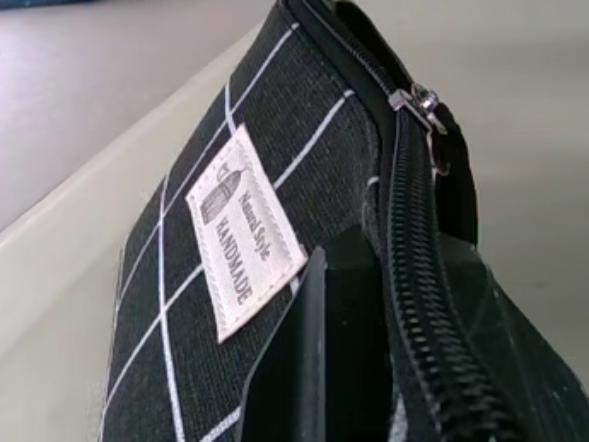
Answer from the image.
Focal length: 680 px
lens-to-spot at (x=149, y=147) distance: 34.8 cm
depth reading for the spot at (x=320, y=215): 13.1 cm
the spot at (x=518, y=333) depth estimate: 7.1 cm
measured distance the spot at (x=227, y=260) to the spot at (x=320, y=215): 3.4 cm
